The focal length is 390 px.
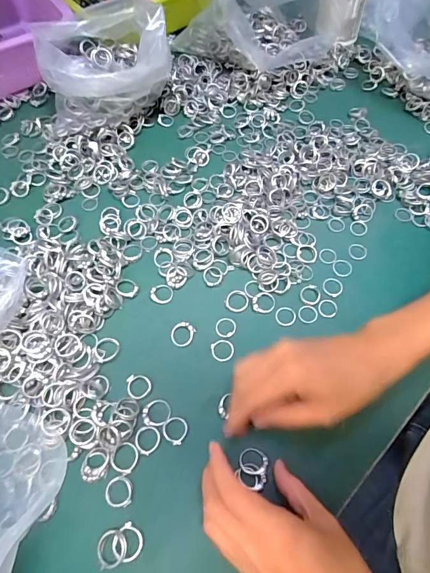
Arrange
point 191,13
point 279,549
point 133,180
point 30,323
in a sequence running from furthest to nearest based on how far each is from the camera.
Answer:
point 191,13 → point 133,180 → point 30,323 → point 279,549

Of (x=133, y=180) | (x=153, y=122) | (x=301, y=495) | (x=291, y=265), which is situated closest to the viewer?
(x=301, y=495)

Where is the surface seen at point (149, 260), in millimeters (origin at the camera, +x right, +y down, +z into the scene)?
(-68, -29, 413)

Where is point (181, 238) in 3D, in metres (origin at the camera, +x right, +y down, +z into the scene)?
(-0.035, -0.053, 0.421)

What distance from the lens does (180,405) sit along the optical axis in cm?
34.3

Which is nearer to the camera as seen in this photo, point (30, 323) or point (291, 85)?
point (30, 323)

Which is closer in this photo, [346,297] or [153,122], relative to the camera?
[346,297]

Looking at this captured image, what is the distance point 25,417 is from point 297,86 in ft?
1.699

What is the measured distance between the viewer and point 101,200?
454 mm

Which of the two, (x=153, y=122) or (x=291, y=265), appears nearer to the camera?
(x=291, y=265)

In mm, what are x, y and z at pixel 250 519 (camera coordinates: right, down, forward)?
(23, 146, 251)

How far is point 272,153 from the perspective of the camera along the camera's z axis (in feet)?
1.556

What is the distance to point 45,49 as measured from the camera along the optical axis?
43.8cm

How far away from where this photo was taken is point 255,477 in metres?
0.310

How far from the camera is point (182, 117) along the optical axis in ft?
1.698

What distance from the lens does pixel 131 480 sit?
318mm

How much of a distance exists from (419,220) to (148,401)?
13.60 inches

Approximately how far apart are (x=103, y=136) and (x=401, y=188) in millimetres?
369

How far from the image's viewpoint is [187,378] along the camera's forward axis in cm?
35.4

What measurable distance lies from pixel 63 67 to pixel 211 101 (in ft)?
0.613

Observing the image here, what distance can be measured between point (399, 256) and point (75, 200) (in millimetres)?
369

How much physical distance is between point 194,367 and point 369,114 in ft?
1.354

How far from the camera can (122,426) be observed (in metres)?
0.334
